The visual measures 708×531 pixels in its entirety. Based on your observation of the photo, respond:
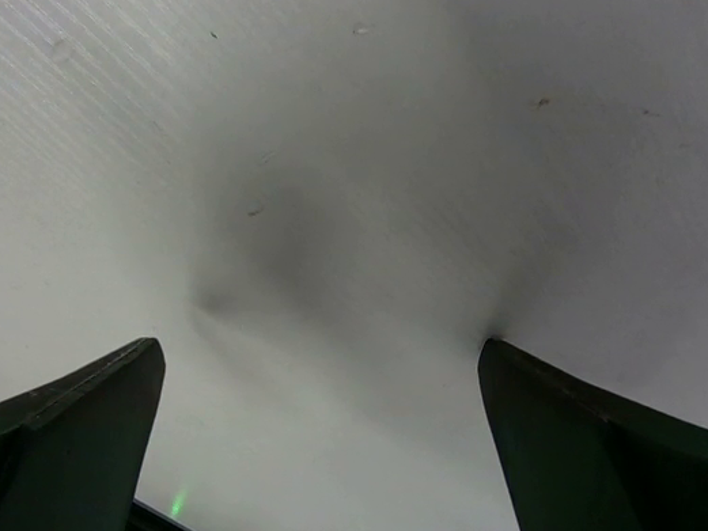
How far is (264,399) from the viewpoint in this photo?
189 millimetres

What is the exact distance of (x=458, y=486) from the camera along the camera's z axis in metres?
0.207

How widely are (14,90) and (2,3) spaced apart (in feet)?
0.065

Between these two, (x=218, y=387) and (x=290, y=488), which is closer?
(x=218, y=387)

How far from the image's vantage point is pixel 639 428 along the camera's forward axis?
8.3 cm

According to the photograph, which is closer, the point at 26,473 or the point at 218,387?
the point at 26,473

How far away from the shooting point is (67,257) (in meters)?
0.153

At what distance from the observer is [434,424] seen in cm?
17.9

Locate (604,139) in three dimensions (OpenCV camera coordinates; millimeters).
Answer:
(46, -23, 101)

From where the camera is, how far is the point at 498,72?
95 mm

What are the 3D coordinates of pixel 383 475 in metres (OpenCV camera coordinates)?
(0.012, 0.084, 0.213)

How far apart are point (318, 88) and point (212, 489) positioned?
0.222 metres

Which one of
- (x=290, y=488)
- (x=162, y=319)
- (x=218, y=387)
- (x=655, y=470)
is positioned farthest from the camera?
(x=290, y=488)

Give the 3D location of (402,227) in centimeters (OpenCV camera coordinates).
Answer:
(1.1, -0.9, 12.3)

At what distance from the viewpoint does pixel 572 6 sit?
0.283 feet

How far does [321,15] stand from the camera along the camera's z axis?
0.307 ft

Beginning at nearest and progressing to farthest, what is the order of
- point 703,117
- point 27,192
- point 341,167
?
point 703,117, point 341,167, point 27,192

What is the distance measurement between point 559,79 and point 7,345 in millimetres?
208

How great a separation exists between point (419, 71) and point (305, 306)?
0.241 ft

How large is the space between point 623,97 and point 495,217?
0.033 m

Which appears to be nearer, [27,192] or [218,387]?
[27,192]

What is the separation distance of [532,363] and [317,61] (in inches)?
3.06

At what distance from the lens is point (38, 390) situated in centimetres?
9.8
